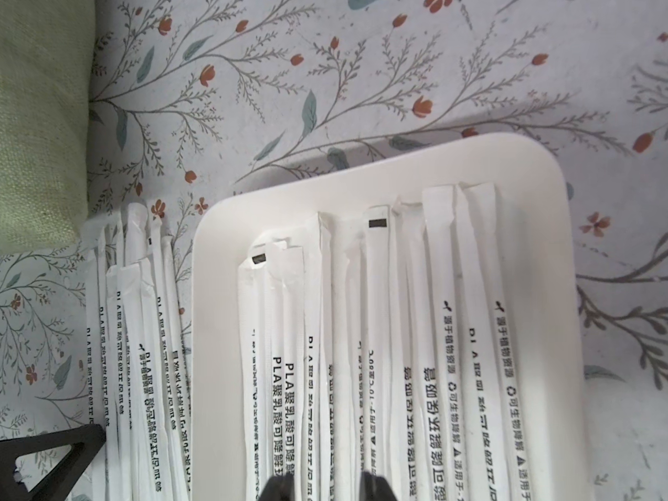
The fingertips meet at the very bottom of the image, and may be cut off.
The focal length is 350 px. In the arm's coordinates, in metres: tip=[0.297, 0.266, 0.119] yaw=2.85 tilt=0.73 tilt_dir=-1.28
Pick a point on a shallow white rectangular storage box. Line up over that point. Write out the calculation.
Shallow white rectangular storage box: at (509, 161)
Where the gripper would land: (412, 426)
Offset right in the picture ≈ 0.051 m
Offset up in the picture ≈ 0.115 m
Picture right, in the arm's axes = (cos(yaw), sin(yaw)) = (cos(2.85), sin(2.85)) = (-0.958, 0.287)
Picture up, in the arm's axes = (-sin(yaw), cos(yaw)) = (-0.287, -0.958)
Move = offset right * picture right + offset up * picture up = 0.051 * (-0.958, 0.287) + 0.115 * (-0.287, -0.958) = (-0.082, -0.096) m
Target = tip + move = (0.297, 0.266) + (-0.082, -0.096) = (0.215, 0.170) m
Length of the move = sqrt((-0.082)^2 + (-0.096)^2) = 0.126 m
Lined up before moving (within 0.02 m)? 0.126 >= 0.02, so no
